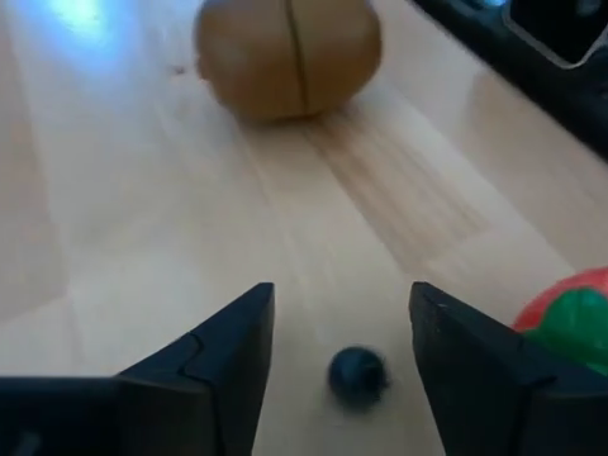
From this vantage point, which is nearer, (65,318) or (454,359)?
(454,359)

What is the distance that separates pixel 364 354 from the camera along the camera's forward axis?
10.7 centimetres

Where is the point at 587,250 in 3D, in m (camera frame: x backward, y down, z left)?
(-0.128, 0.007, -0.089)

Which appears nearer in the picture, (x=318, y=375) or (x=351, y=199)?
(x=318, y=375)

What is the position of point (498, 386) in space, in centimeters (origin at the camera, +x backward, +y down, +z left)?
(-6.8, 2.7, -3.3)

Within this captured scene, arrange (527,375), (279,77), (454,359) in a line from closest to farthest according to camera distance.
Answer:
(527,375) → (454,359) → (279,77)

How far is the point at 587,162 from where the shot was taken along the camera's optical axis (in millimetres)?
148

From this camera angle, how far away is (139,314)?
12.2cm

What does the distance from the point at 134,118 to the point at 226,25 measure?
6.1cm

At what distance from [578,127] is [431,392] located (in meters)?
0.122

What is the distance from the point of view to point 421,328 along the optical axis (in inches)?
3.94

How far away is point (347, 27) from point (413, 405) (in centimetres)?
11.5

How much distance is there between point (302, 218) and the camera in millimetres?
139

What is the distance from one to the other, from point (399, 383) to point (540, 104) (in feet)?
0.421

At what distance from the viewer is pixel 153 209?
0.472 ft

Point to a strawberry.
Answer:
[607,324]

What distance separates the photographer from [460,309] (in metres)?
0.086

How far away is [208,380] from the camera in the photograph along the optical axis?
0.191 ft
